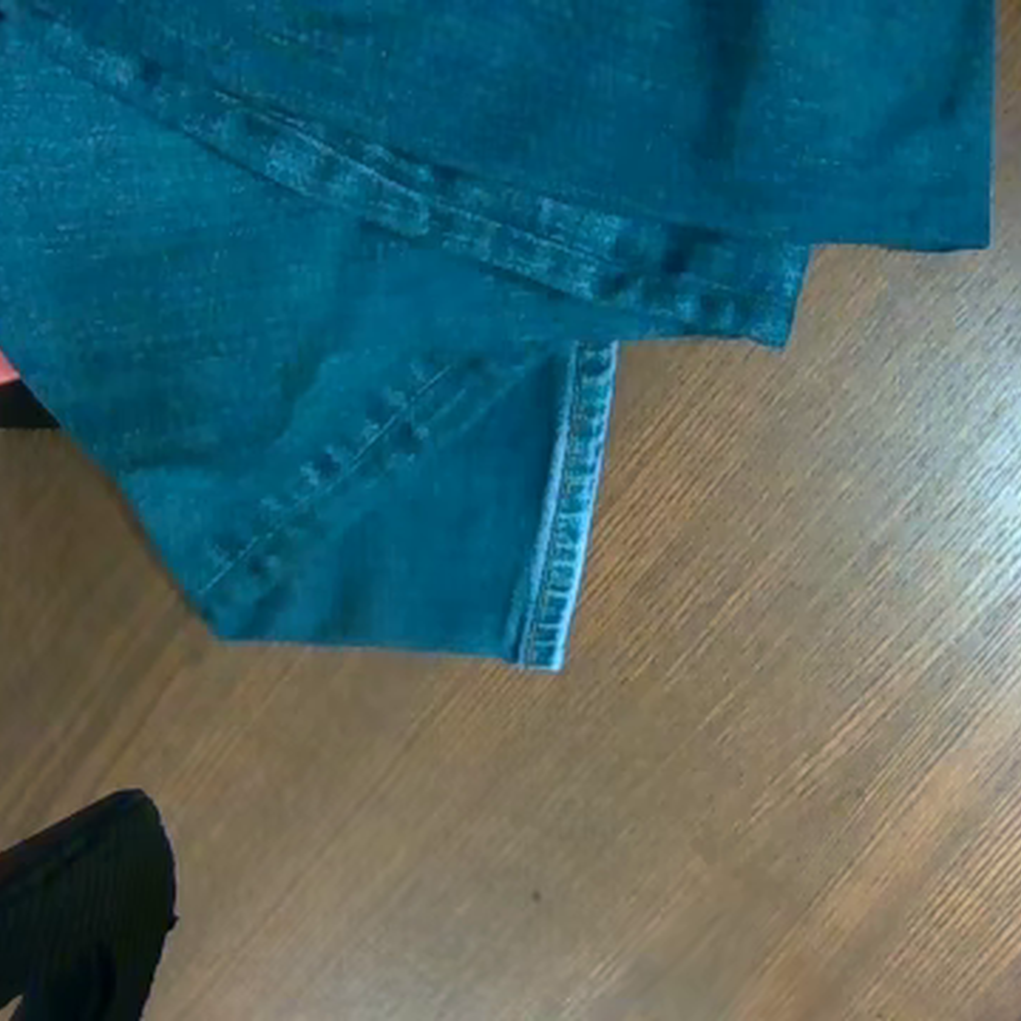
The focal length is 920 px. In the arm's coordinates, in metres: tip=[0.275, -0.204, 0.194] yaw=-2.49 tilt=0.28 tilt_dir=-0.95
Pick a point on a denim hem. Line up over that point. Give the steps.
Denim hem: pixel (562, 551)
Where the gripper would land: (604, 523)
Gap right in the picture: about -0.012 m
Gap up in the picture: about -0.008 m
Picture right, in the arm's axes = (cos(yaw), sin(yaw)) = (cos(-2.49), sin(-2.49)) = (-0.795, -0.606)
Picture up, in the arm's axes = (-sin(yaw), cos(yaw)) = (0.606, -0.795)
Move = gap right * picture right + gap up * picture up = -0.012 * (-0.795, -0.606) + (-0.008) * (0.606, -0.795) = (0.005, 0.014) m
Goal = tip + move = (0.275, -0.204) + (0.005, 0.014) = (0.280, -0.190) m
Length of the move = sqrt(0.005^2 + 0.014^2) = 0.015 m
Lined up to begin with (within 0.02 m)? 0.015 < 0.02, so yes
